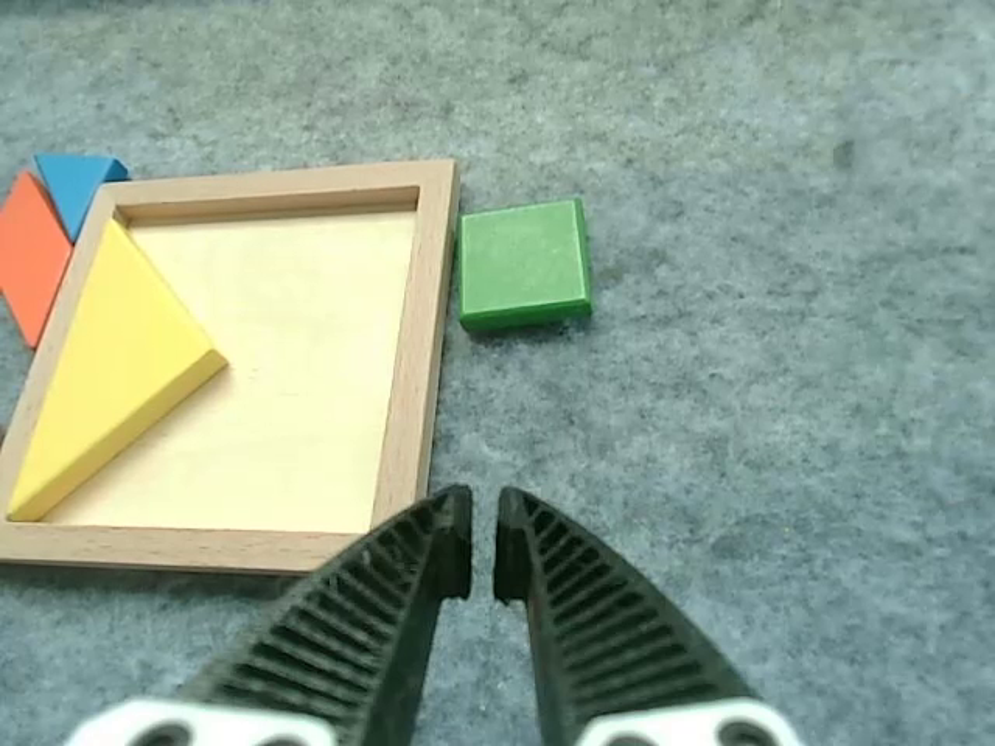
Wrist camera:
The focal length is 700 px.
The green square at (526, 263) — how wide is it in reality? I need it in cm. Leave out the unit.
3.4
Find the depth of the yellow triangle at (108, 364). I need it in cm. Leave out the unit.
19.5
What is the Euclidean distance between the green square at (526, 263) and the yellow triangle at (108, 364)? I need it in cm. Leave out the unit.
11.9
